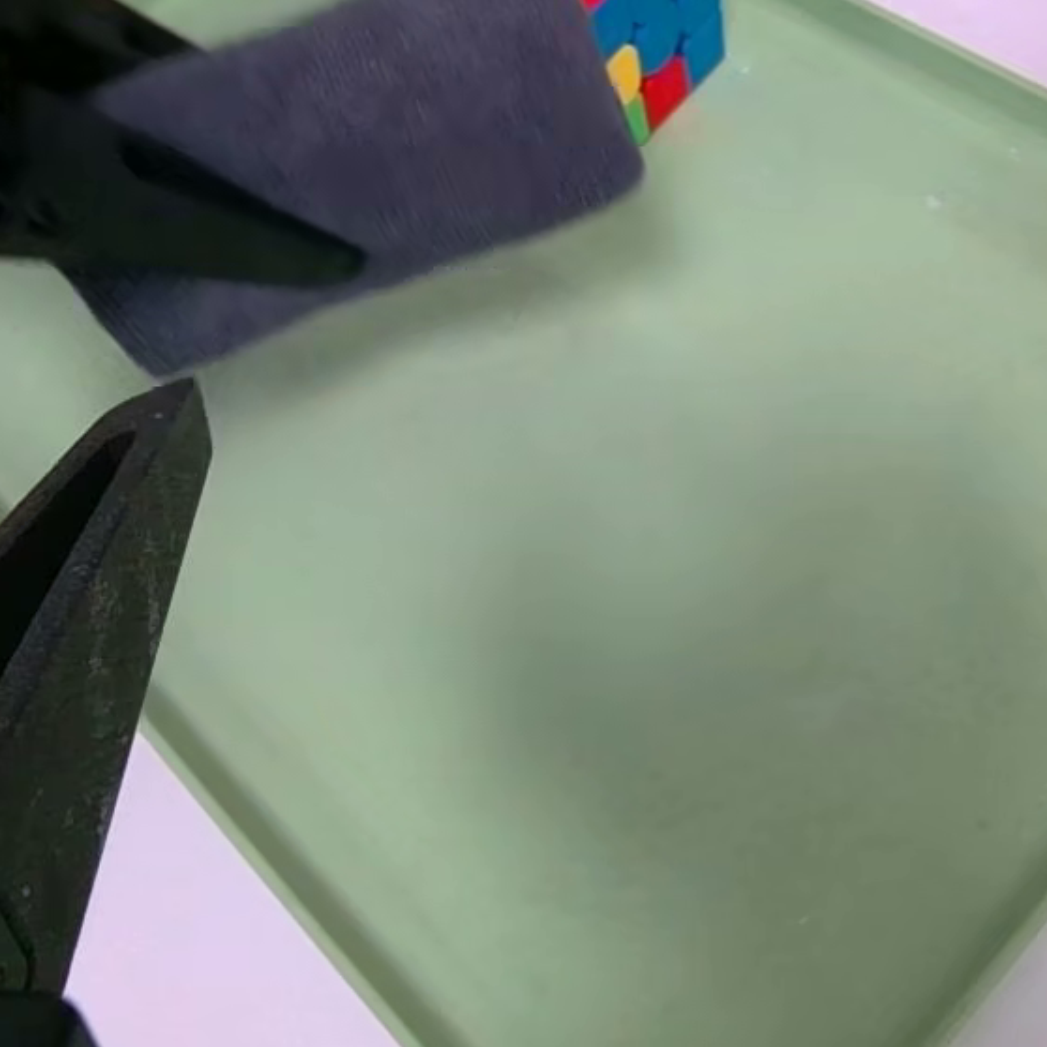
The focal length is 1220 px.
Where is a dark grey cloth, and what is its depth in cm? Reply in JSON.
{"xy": [415, 117], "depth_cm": 23.2}
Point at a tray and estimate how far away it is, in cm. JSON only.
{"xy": [682, 698], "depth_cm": 26.4}
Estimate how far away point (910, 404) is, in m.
0.289
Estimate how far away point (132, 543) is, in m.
0.100
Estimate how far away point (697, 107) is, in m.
0.345
